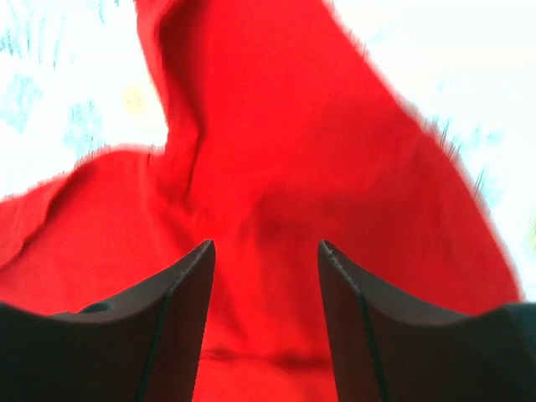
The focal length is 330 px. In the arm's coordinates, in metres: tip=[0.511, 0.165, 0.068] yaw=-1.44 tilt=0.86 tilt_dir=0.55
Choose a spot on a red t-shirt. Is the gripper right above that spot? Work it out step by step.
Red t-shirt: pixel (293, 151)
Where the gripper would land: (301, 229)
Offset right in the image ≈ -0.004 m
Offset up in the image ≈ 0.045 m
Image right, in the arm's axes = (cos(yaw), sin(yaw)) = (cos(-1.44), sin(-1.44)) = (0.130, -0.991)
Image up, in the arm's axes = (-sin(yaw), cos(yaw)) = (0.991, 0.130)
Move = offset right · image right + offset up · image up = -0.004 · (0.130, -0.991) + 0.045 · (0.991, 0.130) = (0.044, 0.010) m
Target = tip + move = (0.511, 0.165) + (0.044, 0.010) = (0.555, 0.175) m
Length of the move = √(0.044² + 0.010²) = 0.045 m
Lined up (within 0.02 m)? 0.045 ≥ 0.02, so no
